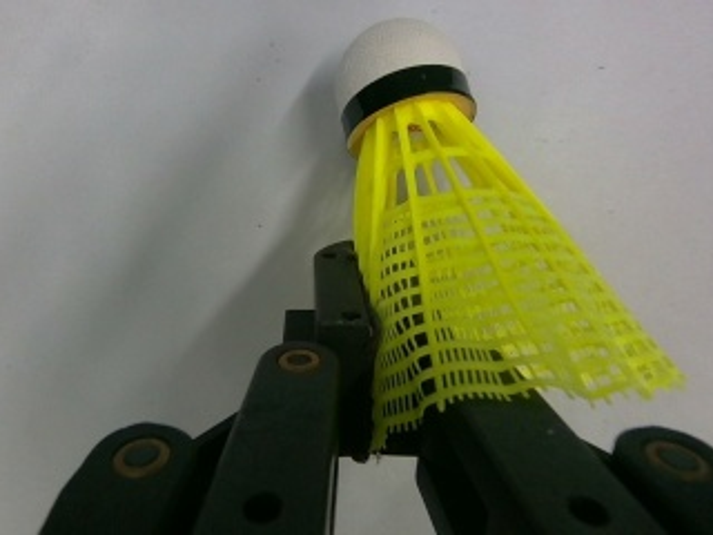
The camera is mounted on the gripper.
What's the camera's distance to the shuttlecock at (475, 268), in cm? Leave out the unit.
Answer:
7.8
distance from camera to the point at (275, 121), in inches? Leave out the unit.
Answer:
4.7
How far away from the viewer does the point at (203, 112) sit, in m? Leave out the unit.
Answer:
0.119
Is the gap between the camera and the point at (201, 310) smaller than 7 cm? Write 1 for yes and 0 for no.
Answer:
0
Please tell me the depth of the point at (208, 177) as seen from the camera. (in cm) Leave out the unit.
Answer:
11.9
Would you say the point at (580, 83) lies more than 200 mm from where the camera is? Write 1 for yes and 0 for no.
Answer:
0
